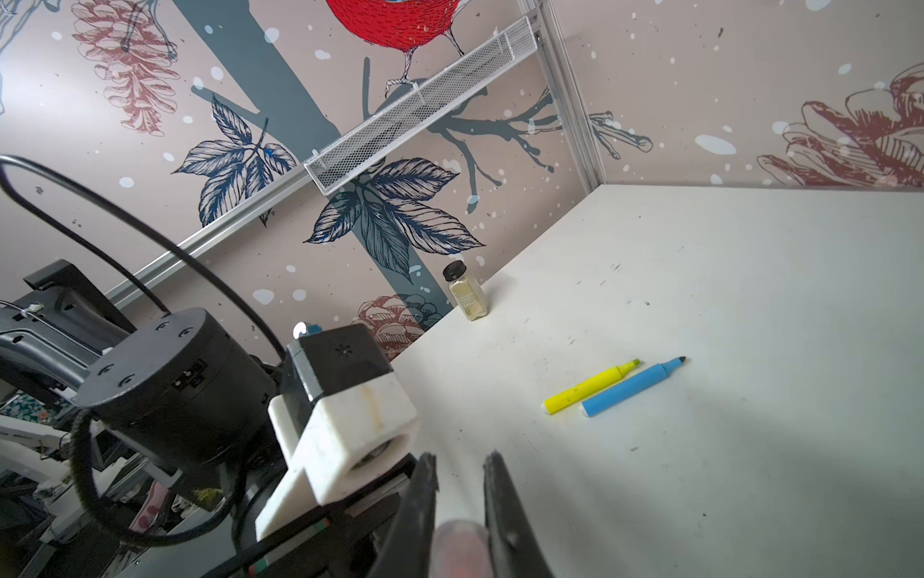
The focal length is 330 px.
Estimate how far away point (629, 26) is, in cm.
55.3
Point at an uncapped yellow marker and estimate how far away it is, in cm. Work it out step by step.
Location: (590, 388)
Opposite edges: (546, 409), (639, 363)
Size in pixels = sqrt((639 - 546)^2 + (409 - 363)^2) = 104 px
Actual size: about 11.9 cm
Distance from the camera = focal length * actual size / size in pixels = 330 * 11.9 / 104 = 37.8 cm
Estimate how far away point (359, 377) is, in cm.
11.2
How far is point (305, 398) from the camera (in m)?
0.105
